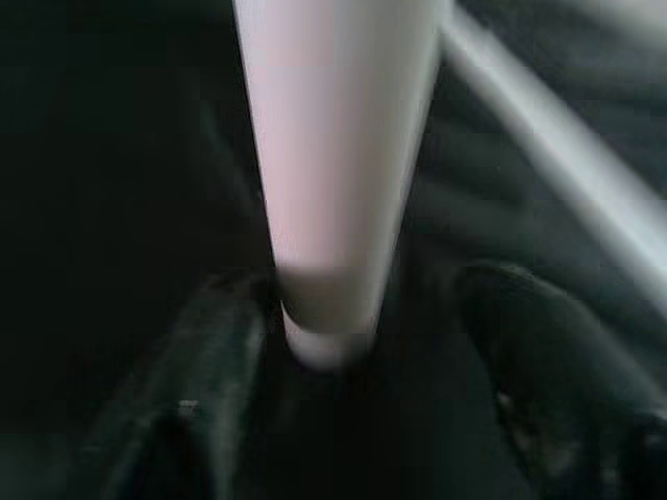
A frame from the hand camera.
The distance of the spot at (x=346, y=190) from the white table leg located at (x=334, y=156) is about 0.7cm.
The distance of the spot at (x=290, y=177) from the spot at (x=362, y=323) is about 4.2cm.
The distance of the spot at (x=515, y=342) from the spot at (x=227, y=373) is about 4.8cm.
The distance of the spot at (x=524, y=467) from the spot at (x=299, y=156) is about 6.0cm.
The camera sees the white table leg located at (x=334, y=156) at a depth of 6.7cm.
